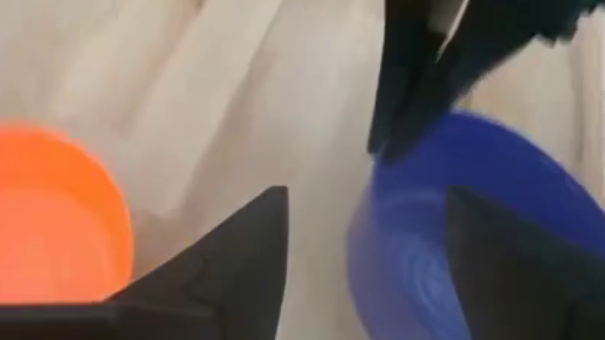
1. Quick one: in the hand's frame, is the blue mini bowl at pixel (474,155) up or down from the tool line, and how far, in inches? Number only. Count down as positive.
1.0
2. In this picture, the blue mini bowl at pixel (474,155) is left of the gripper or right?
right
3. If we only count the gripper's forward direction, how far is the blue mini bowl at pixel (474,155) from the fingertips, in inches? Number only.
3.3
